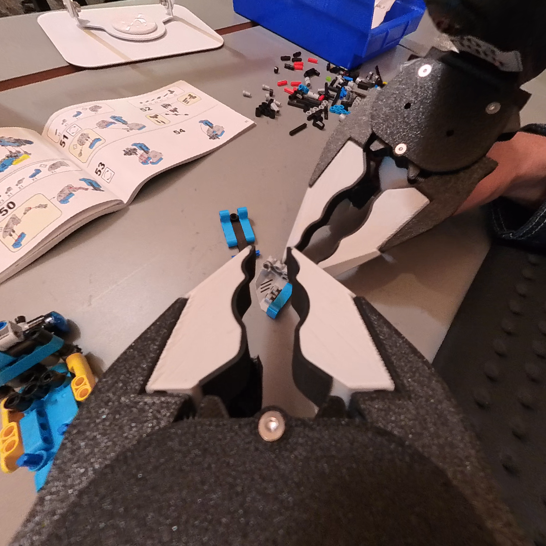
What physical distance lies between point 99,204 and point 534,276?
373 mm

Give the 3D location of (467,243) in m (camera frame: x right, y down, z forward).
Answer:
(0.198, -0.030, 0.240)

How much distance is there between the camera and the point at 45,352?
0.431ft

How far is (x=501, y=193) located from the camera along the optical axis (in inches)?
7.04

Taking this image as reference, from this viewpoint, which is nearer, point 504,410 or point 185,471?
point 185,471

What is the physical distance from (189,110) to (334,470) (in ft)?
1.16

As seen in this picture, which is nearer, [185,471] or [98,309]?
[185,471]

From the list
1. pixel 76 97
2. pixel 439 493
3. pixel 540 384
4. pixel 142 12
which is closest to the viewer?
pixel 439 493

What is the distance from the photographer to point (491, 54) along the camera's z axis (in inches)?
4.04

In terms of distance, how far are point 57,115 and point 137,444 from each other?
32.2cm

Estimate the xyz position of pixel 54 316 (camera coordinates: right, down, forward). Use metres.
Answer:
(-0.136, 0.027, 0.150)

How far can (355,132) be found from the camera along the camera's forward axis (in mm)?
161

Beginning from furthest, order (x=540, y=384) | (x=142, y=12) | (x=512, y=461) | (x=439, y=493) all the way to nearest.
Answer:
(x=142, y=12) > (x=540, y=384) > (x=512, y=461) > (x=439, y=493)

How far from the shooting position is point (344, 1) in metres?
0.33

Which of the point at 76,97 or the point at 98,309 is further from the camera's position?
the point at 76,97

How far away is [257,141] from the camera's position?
0.908 feet

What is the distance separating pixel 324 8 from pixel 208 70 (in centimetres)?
19.6

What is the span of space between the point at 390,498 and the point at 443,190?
0.497ft

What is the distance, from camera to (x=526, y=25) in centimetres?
7.8

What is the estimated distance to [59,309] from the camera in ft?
0.55

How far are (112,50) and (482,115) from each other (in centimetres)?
44.4

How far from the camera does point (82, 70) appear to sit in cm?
30.1

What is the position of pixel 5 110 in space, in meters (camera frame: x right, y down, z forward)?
(-0.280, -0.170, 0.250)
